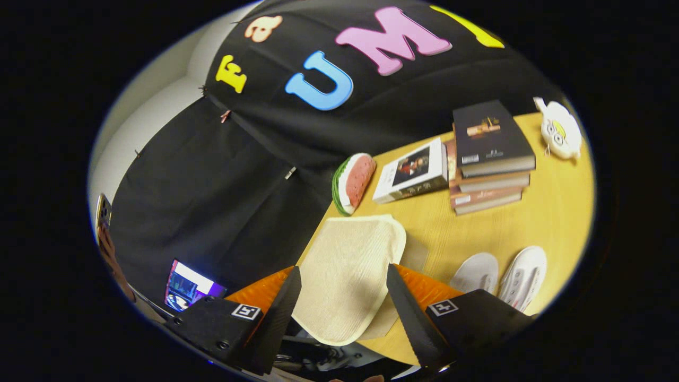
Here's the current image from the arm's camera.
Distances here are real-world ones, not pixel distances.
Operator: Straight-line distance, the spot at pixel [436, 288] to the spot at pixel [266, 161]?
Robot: 125 centimetres
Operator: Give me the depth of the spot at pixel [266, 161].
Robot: 112 centimetres
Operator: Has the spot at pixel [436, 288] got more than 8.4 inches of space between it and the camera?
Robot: no
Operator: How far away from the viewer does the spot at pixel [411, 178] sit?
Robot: 45 centimetres
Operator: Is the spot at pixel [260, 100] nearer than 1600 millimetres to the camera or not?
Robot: yes
